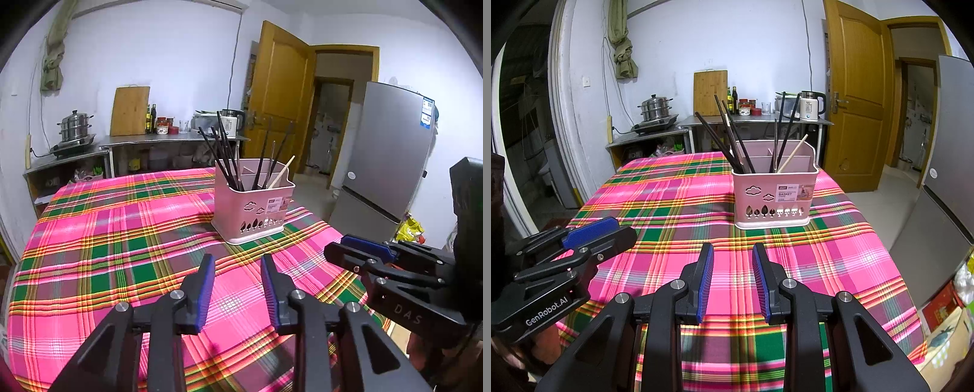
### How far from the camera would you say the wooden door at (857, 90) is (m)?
The camera is separated from the wooden door at (857, 90) by 1.10 meters.

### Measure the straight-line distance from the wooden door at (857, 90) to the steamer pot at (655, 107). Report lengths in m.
In the real scene, the wooden door at (857, 90) and the steamer pot at (655, 107) are separated by 1.71 meters, point to point.

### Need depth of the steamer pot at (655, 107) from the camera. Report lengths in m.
The distance from the camera to the steamer pot at (655, 107) is 1.28 meters.

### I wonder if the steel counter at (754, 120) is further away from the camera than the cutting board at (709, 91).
no

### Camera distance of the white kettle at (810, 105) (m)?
Measured from the camera, the white kettle at (810, 105) is 1.15 meters away.

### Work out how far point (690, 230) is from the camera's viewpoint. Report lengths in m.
The camera depth at point (690, 230) is 0.35 meters.

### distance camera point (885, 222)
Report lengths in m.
Along the camera's viewing axis, point (885, 222) is 1.27 meters out.

